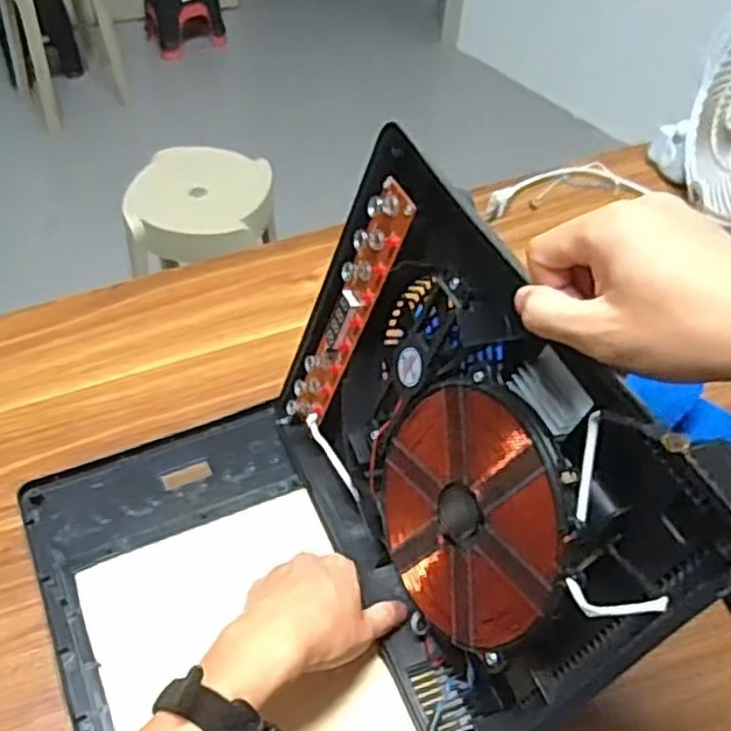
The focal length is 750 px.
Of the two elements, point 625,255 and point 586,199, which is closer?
point 625,255

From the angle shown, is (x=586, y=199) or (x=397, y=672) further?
(x=586, y=199)

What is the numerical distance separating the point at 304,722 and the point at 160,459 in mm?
249

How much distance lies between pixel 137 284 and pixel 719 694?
2.065 ft

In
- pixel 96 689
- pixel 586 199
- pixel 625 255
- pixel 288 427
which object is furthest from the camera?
pixel 586 199

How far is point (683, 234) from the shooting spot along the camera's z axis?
0.353 metres

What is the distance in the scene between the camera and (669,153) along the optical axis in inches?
36.40

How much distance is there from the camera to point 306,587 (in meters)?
0.449

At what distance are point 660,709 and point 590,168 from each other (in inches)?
24.74

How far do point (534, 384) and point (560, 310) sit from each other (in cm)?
6.5

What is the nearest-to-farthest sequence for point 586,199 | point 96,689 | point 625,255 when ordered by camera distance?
1. point 625,255
2. point 96,689
3. point 586,199

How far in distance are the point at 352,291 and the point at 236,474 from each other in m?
0.189

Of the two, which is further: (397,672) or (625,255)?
(397,672)

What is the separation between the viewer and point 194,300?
0.767 metres

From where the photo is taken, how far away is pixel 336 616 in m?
0.449

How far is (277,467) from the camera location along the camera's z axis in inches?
24.81

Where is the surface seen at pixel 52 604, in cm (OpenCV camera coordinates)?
(-23.6, 18.0, 52.2)

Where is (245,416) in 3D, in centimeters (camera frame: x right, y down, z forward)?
(-10.9, 4.6, 65.6)

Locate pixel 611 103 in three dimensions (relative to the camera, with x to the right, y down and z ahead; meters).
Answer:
(0.653, -0.705, 2.320)

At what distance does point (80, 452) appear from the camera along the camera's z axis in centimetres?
62.1

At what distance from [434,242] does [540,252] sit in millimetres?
147

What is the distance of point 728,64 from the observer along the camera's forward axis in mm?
856

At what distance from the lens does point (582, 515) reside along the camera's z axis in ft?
1.272
